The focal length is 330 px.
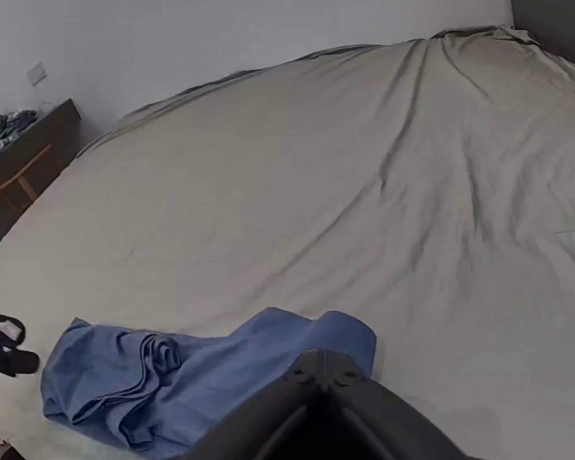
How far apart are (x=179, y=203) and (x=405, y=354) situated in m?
0.515

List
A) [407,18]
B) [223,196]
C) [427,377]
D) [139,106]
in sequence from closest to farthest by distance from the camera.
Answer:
[427,377] < [223,196] < [407,18] < [139,106]

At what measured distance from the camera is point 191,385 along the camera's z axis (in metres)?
0.290

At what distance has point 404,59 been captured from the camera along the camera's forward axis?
93.0 cm

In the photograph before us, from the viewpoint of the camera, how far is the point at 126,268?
0.542 metres

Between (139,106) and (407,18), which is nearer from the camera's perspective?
(407,18)

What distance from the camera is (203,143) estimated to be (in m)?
0.860

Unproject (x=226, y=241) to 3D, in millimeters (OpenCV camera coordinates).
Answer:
(-94, 18, 505)

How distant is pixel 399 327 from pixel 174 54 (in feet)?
5.086

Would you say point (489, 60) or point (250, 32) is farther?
point (250, 32)

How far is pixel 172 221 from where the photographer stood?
0.602 meters

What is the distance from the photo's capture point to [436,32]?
1.109m

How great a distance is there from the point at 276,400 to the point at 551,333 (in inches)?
11.97

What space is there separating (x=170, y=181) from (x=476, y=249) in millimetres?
649

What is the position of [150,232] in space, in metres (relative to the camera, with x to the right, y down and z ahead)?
(-0.261, 0.006, 0.601)

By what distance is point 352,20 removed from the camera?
1.155 meters

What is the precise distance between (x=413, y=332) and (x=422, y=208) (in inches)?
7.39

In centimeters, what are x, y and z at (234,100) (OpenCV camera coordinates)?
(-19.0, -44.5, 108.2)

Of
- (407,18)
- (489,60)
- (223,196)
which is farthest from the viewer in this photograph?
(407,18)

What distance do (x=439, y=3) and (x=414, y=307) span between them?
129.6 centimetres

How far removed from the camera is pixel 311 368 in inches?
3.76

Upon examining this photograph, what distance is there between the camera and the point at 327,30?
3.946 feet

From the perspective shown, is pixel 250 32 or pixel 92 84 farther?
pixel 92 84
